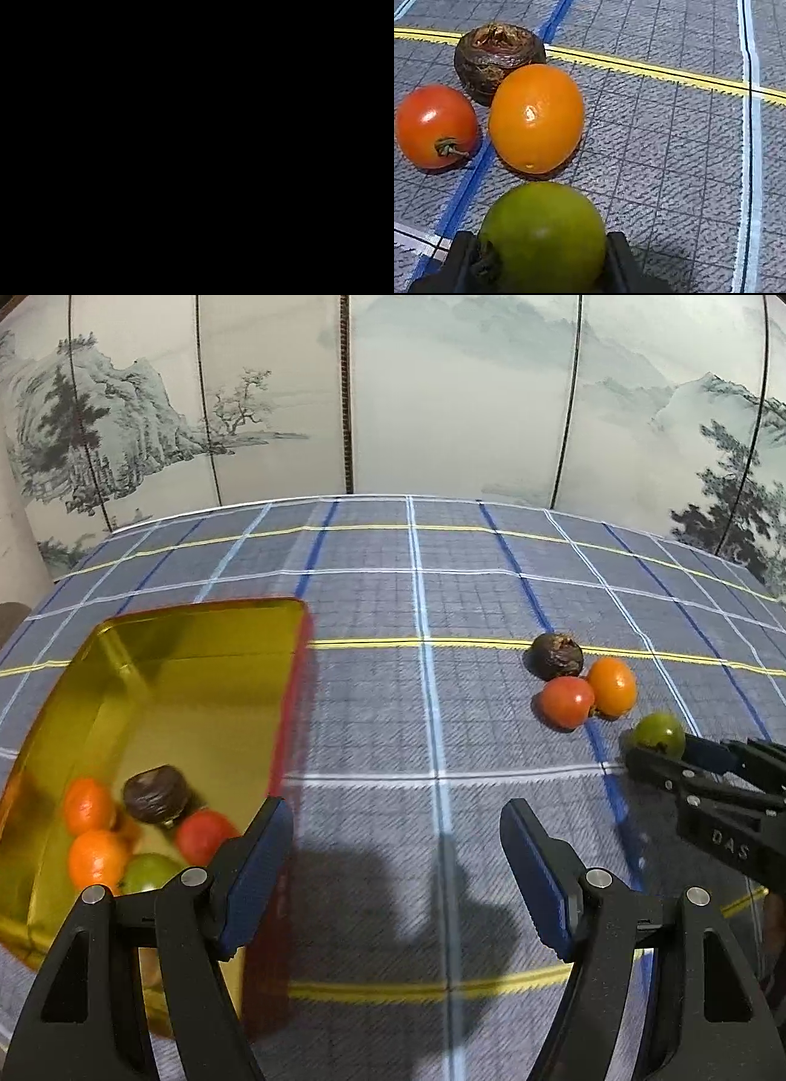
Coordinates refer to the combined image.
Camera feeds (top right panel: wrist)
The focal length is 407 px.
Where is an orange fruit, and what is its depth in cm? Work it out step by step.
Pixel: (535, 118)
Opposite edges: (490, 110), (582, 130)
Apparent size = √((582 − 490)² + (130 − 110)²) = 94 px
Actual size ≈ 3.2 cm
Depth = focal length × actual size ÷ apparent size = 407 × 3.2 ÷ 94 = 13.9 cm
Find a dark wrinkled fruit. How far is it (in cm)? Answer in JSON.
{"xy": [499, 60], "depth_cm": 16.4}
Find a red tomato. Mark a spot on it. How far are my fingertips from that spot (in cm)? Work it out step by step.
Where the fingertips would meet: at (539, 250), depth ≈ 12.9 cm
Red tomato: at (435, 125), depth ≈ 13.9 cm
Forward = object depth − fingertip depth = 13.9 − 12.9 = 1.0 cm
Right of the fingertips ≈ -3.6 cm
Down from the fingertips ≈ -4.1 cm
Distance = √(forward² + right² + down²) = √(1.0² + (-3.6)² + (-4.1)²) = 5.5 cm
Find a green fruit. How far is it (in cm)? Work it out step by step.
Pixel: (543, 243)
Opposite edges: (486, 245), (605, 245)
Apparent size = 605 − 486 = 119 px
Actual size ≈ 3.1 cm
Depth = focal length × actual size ÷ apparent size = 407 × 3.1 ÷ 119 = 10.6 cm
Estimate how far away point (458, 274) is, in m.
0.093
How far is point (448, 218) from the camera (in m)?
0.142
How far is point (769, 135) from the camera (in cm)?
15.0
